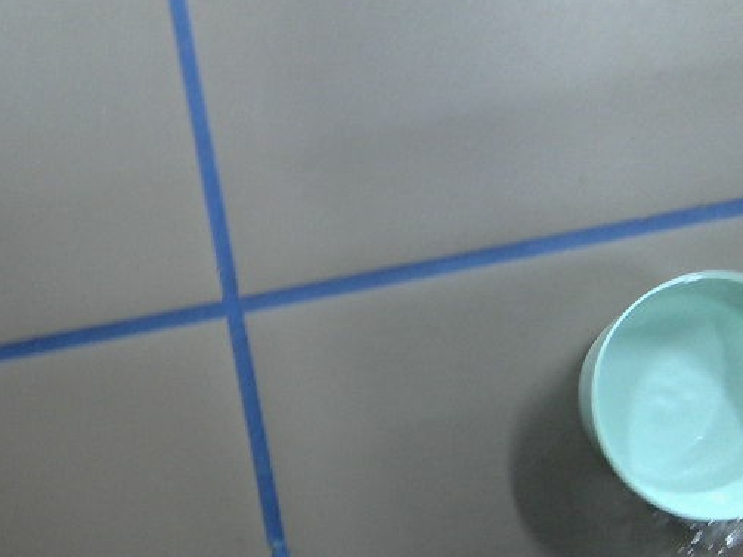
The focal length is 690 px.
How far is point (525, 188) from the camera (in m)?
0.38
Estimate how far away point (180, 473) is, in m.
0.38
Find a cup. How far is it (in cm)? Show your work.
Location: (666, 376)
Endpoints: (666, 282), (666, 510)
Span in pixels = 510 - 282 = 228 px
Real span: about 11.9 cm
Depth = focal length * real span / span in pixels = 690 * 11.9 / 228 = 36.0 cm
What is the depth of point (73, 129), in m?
0.39
